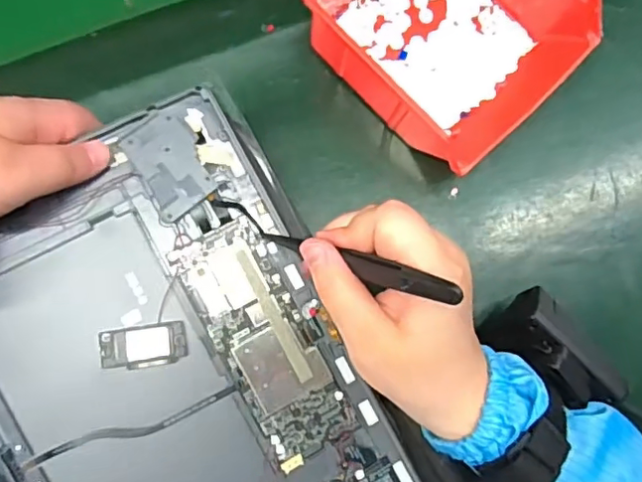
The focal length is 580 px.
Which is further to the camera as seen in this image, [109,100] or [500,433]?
[109,100]

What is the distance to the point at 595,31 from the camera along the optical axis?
332mm

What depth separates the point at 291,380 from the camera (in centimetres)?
29.5

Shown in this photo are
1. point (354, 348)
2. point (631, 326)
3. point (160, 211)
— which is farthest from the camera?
point (631, 326)

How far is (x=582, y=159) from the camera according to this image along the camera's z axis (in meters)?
0.368

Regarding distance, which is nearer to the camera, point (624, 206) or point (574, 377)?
point (574, 377)

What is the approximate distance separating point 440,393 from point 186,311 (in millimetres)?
129

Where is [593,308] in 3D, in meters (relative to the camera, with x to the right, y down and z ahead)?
(0.169, 0.042, 0.357)

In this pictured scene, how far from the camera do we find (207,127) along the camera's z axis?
30.0 cm

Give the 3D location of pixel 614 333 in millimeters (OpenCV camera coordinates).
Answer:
(181, 57, 355)

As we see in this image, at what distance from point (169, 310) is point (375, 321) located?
0.347ft

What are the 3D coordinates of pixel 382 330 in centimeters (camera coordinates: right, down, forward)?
(2.7, 3.9, 25.5)

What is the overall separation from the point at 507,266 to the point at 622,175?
0.094 meters

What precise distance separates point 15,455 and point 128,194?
133 millimetres

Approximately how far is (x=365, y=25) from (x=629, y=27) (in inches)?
6.70

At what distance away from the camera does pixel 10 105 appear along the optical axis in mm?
253

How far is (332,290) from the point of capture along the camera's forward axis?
258mm

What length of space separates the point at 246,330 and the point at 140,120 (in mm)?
118

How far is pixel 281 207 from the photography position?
0.993ft

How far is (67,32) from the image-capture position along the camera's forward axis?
39.1 centimetres

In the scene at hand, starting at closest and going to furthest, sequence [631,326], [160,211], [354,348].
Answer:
1. [354,348]
2. [160,211]
3. [631,326]

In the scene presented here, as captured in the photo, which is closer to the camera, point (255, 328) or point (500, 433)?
point (500, 433)

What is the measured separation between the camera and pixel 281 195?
0.994 ft
